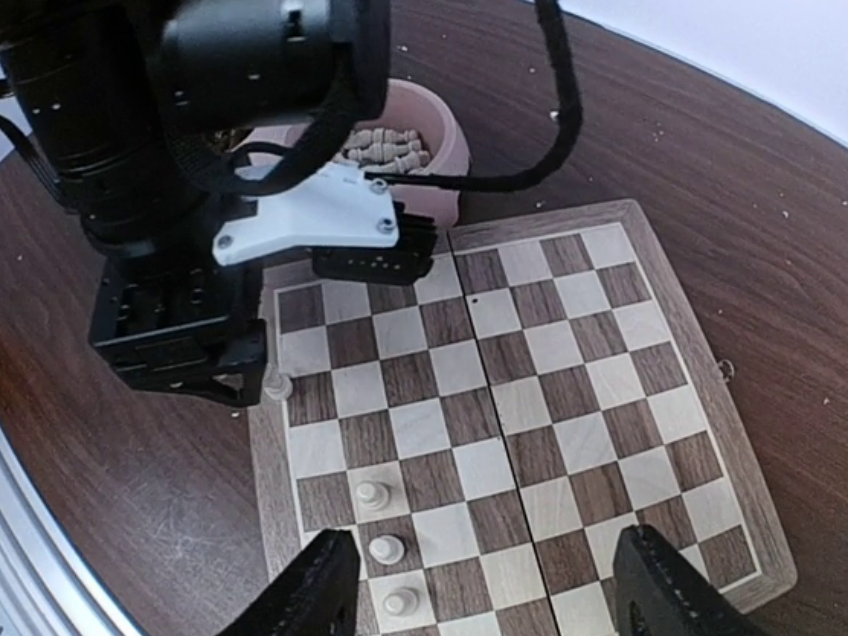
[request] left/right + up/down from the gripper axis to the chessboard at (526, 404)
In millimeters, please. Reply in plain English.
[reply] It's 25 millimeters right and 93 millimeters down.
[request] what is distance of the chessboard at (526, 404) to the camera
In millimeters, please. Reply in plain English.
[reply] I'd say 287 millimeters.
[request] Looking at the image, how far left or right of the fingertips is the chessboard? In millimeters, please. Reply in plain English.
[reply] Probably 25 millimeters right.
